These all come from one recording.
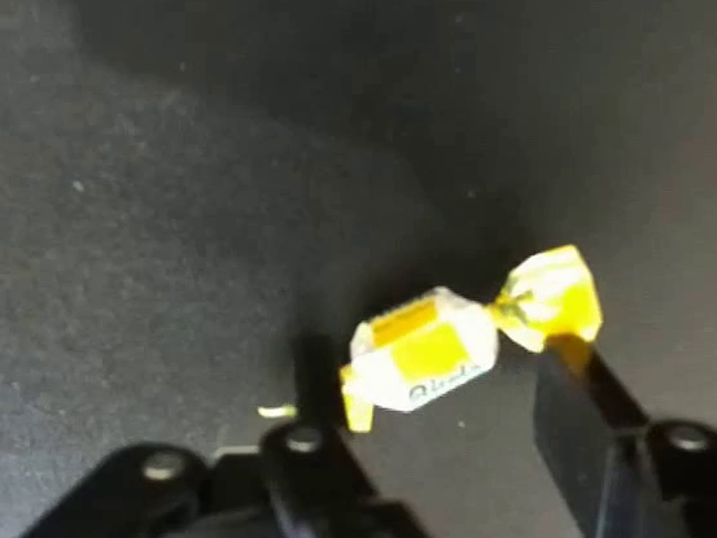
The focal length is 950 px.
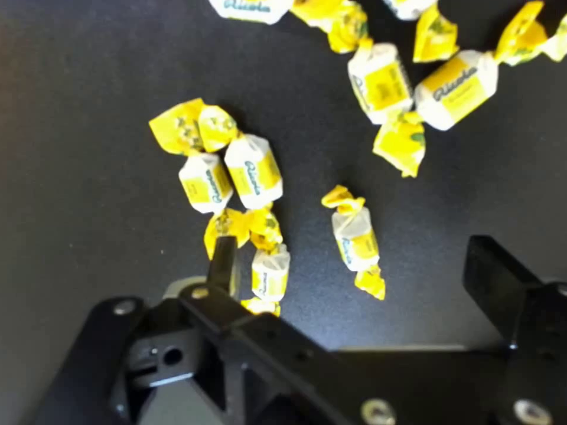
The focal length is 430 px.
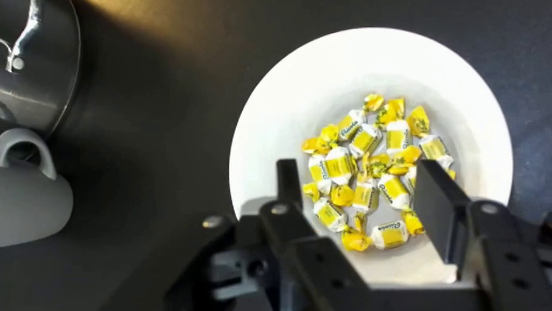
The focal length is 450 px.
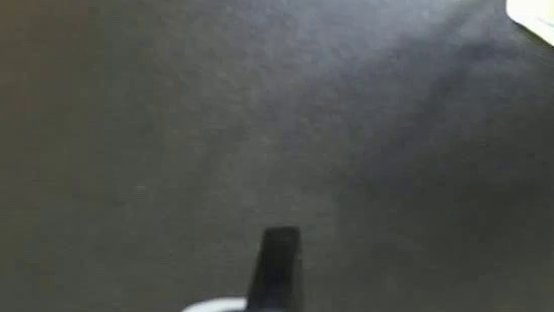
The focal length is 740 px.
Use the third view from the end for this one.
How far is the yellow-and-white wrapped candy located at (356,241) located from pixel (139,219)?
Best guess: 97 millimetres.
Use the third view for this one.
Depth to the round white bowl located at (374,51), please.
It's 272 millimetres away.
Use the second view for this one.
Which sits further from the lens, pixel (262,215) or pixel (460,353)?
That's pixel (262,215).
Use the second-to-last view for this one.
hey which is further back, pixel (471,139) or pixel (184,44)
It would be pixel (184,44).
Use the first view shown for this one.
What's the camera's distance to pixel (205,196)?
That's 167 millimetres.
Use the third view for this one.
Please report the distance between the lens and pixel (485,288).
Looks like 92 millimetres.
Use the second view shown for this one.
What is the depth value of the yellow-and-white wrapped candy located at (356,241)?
About 169 millimetres from the camera.
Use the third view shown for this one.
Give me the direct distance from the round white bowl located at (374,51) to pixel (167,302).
About 221 millimetres, straight-line.
